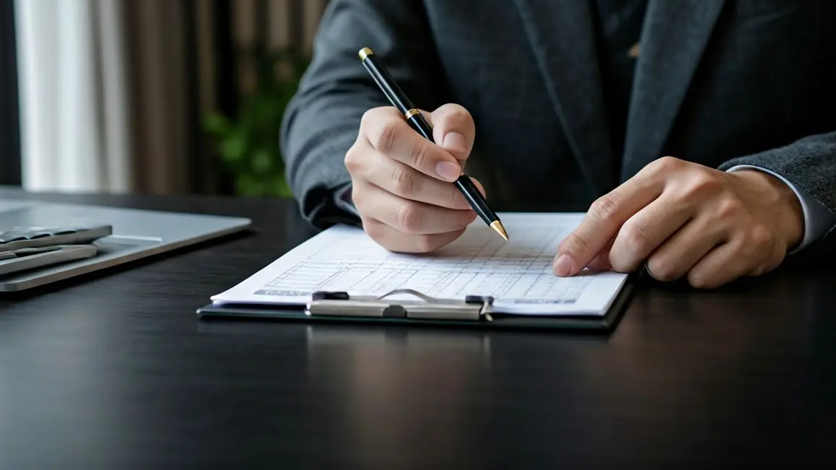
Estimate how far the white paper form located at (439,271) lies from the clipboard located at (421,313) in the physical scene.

Roughly 86mm

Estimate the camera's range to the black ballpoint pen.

Roughly 903mm

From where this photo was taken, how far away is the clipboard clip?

Roughly 772mm

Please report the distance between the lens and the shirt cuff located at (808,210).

Roughly 898mm

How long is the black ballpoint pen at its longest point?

Roughly 143mm

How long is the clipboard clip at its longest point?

Roughly 91mm

